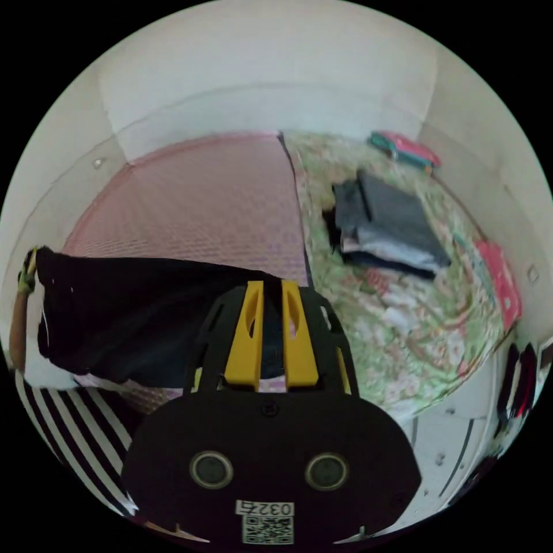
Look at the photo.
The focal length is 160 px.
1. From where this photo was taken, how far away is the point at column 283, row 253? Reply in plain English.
The z-distance from the camera to the point at column 283, row 253 is 462mm.
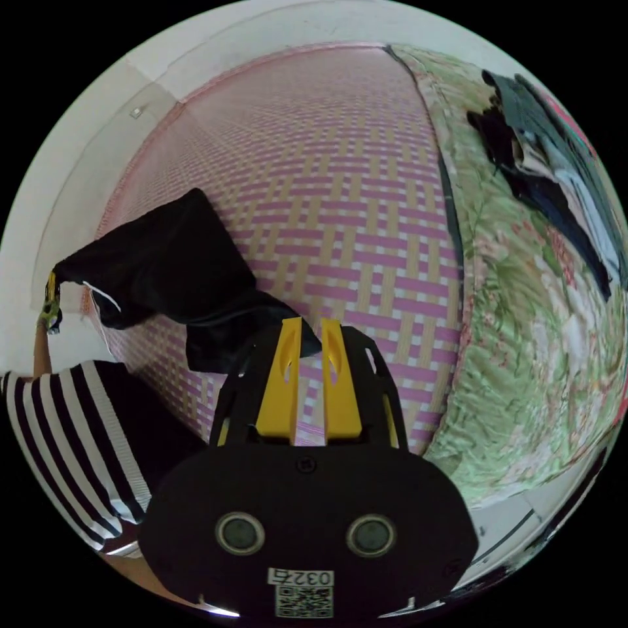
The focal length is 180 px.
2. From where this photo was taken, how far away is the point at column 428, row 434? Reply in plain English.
The z-distance from the camera to the point at column 428, row 434 is 163mm.
